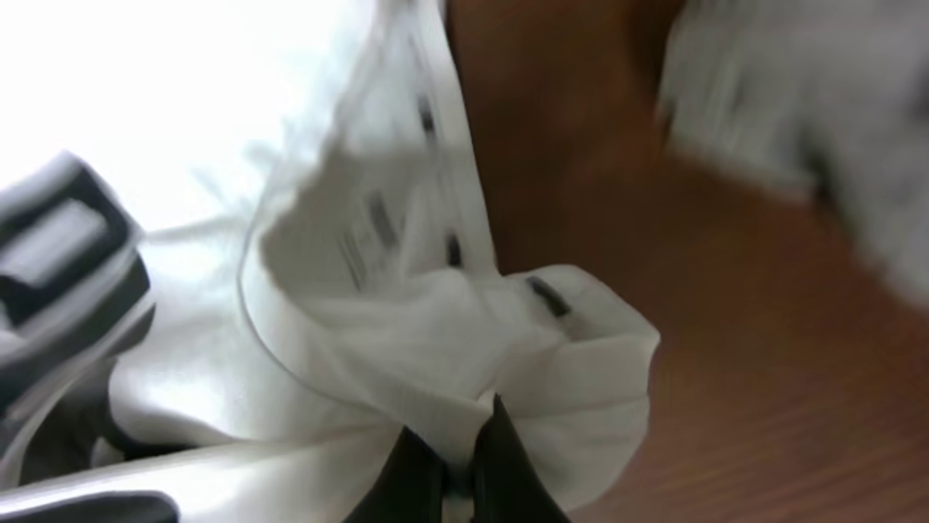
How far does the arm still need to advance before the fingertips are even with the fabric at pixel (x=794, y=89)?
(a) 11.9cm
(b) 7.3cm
b
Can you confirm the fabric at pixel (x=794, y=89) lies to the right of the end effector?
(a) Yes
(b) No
a
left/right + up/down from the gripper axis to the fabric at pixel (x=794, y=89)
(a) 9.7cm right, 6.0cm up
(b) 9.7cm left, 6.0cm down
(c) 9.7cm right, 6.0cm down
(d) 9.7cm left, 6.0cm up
a
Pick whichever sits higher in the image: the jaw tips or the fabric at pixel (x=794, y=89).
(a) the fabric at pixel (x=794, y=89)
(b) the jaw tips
a
